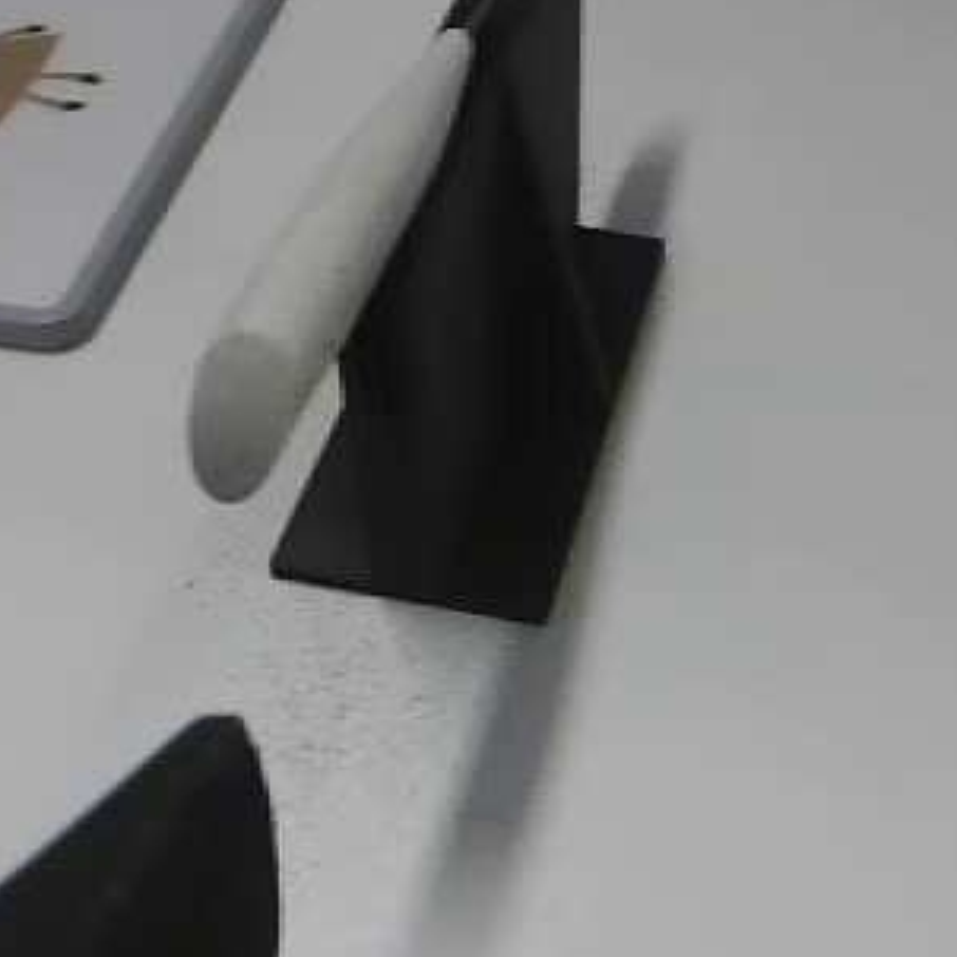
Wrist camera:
How wide must the gripper open to fit around the handle (centimetres)? Number only. 2
What is the distance between the camera and the handle (centimetres)? Number only. 28
